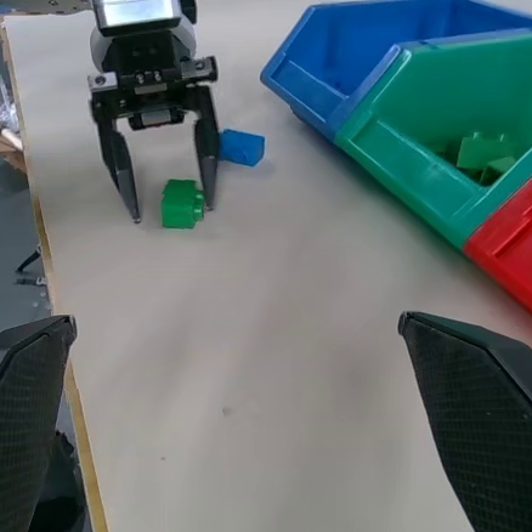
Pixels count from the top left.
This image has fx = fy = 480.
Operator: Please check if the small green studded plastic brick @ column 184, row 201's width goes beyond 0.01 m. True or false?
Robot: true
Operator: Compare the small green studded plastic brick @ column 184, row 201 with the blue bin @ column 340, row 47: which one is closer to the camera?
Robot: small green studded plastic brick
